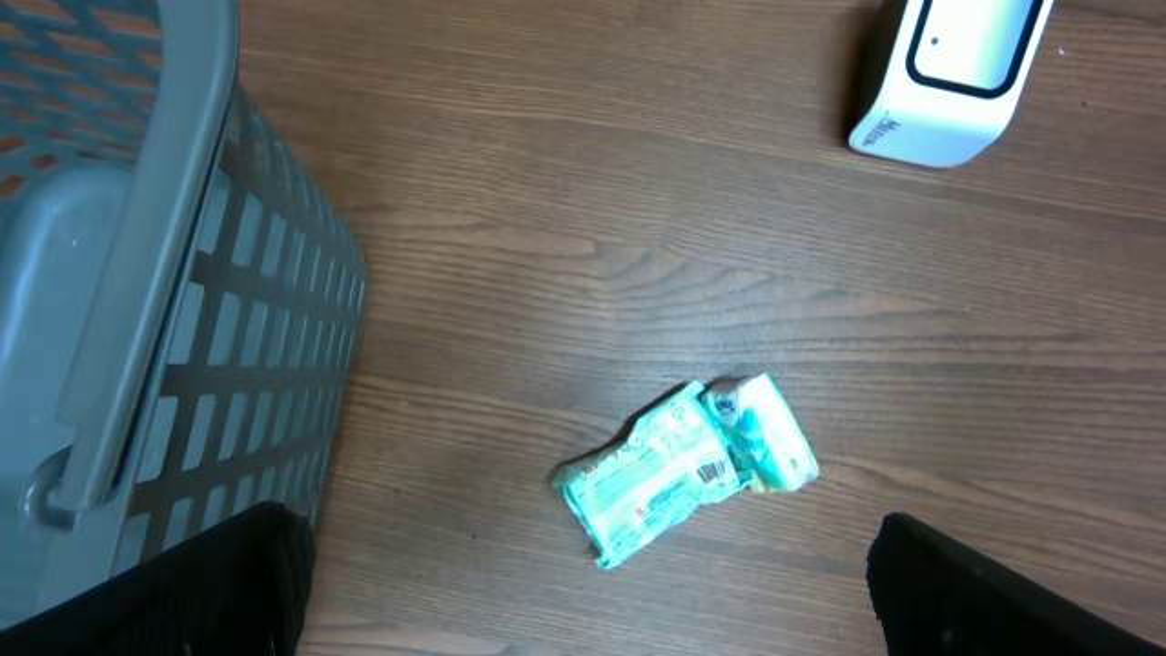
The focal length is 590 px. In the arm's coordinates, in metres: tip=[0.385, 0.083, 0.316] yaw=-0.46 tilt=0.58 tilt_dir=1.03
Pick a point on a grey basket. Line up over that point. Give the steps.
Grey basket: at (184, 261)
Spot straight below the gripper: (561, 432)
Error right in the image ≈ -0.104 m
Error up in the image ≈ 0.058 m
Image right, in the arm's axes = (cos(yaw), sin(yaw)) = (cos(-0.46), sin(-0.46)) = (0.896, -0.444)
Image up, in the arm's axes = (-sin(yaw), cos(yaw)) = (0.444, 0.896)
Move = error right × image right + error up × image up = -0.104 × (0.896, -0.444) + 0.058 × (0.444, 0.896) = (-0.067, 0.098) m
Goal = tip + move = (0.385, 0.083) + (-0.067, 0.098) = (0.318, 0.181) m
Distance to move = √((-0.067)² + 0.098²) = 0.119 m
Lined up to begin with (within 0.02 m)? 0.119 ≥ 0.02, so no
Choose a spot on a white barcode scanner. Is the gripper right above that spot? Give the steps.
White barcode scanner: at (953, 46)
Spot straight below the gripper: (561, 432)
Error right in the image ≈ 0.247 m
Error up in the image ≈ 0.249 m
Image right, in the arm's axes = (cos(yaw), sin(yaw)) = (cos(-0.46), sin(-0.46)) = (0.896, -0.444)
Image up, in the arm's axes = (-sin(yaw), cos(yaw)) = (0.444, 0.896)
Move = error right × image right + error up × image up = 0.247 × (0.896, -0.444) + 0.249 × (0.444, 0.896) = (0.332, 0.113) m
Goal = tip + move = (0.385, 0.083) + (0.332, 0.113) = (0.717, 0.196) m
Distance to move = √(0.332² + 0.113²) = 0.351 m
Lined up (within 0.02 m)? 0.351 ≥ 0.02, so no
